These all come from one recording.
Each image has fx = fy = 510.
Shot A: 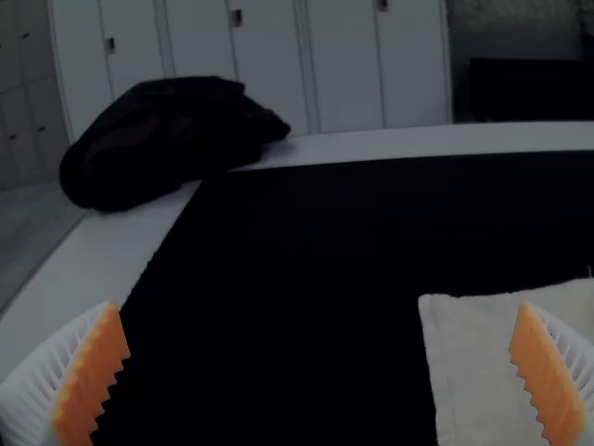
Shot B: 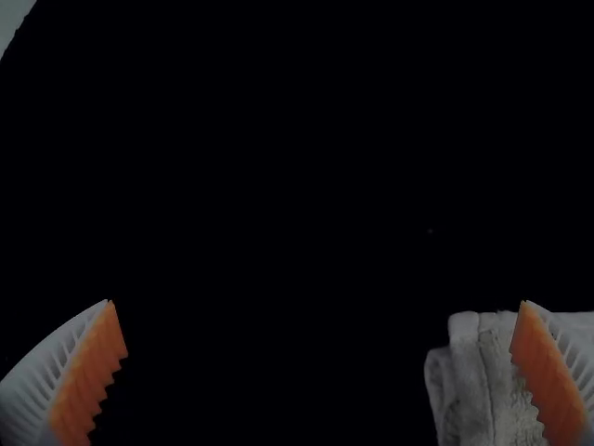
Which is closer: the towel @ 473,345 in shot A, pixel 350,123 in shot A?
That's the towel @ 473,345 in shot A.

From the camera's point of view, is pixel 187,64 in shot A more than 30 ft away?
No

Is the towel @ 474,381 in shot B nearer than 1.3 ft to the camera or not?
Yes

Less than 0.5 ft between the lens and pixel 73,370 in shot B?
Yes

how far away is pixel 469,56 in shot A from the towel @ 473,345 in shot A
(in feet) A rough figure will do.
Somewhere around 11 ft.

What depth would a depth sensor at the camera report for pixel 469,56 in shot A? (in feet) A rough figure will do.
Approximately 11 ft.

